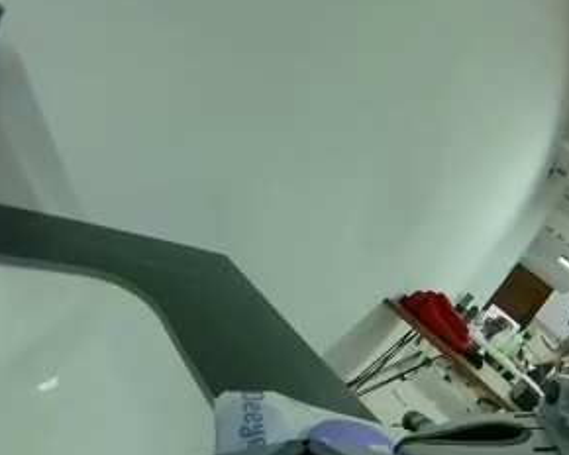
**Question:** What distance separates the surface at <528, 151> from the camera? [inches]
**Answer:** about 60.6 in

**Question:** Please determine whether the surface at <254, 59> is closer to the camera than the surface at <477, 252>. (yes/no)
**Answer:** yes

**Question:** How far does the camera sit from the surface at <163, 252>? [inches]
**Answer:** about 14.9 in

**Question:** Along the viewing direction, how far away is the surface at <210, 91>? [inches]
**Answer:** about 14.0 in

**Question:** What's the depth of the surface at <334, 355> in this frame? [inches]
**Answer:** about 45.2 in

